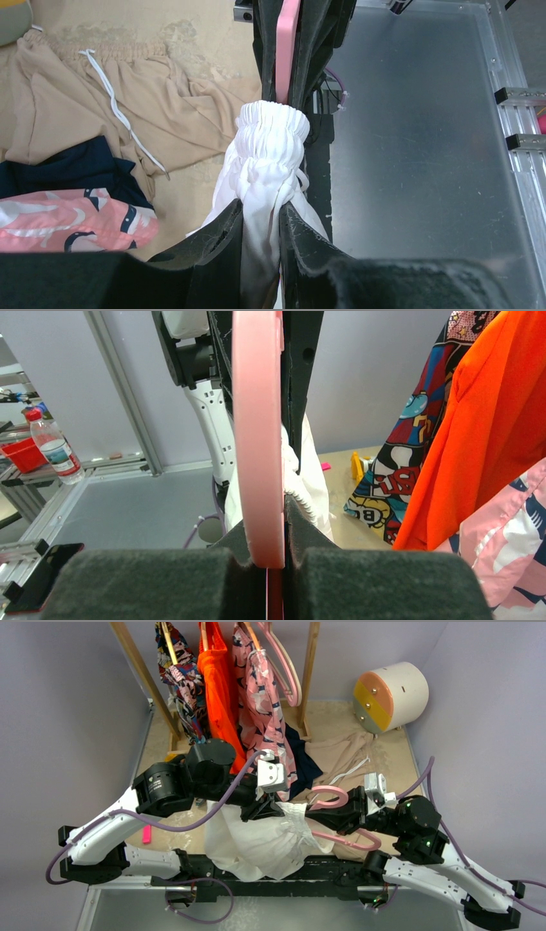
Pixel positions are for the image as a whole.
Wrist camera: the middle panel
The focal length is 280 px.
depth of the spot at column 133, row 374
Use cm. 70.9cm
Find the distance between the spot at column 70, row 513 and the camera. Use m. 0.737m
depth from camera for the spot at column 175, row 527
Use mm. 667mm
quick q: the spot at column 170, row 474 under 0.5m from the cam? no
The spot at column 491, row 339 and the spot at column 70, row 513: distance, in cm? 94.5cm
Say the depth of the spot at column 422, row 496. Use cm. 46.5cm
